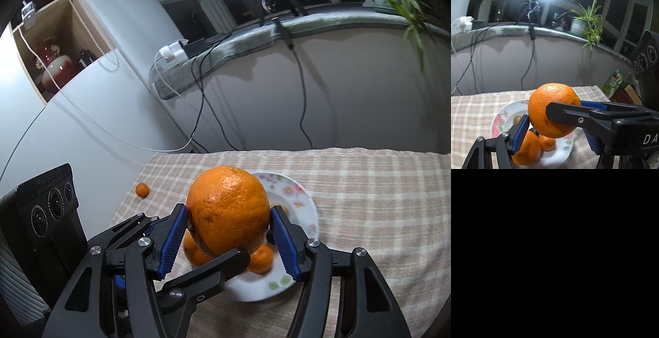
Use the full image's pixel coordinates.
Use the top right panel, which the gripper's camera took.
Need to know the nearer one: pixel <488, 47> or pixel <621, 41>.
pixel <488, 47>
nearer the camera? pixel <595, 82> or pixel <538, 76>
pixel <538, 76>
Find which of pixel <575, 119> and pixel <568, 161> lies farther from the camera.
pixel <568, 161>
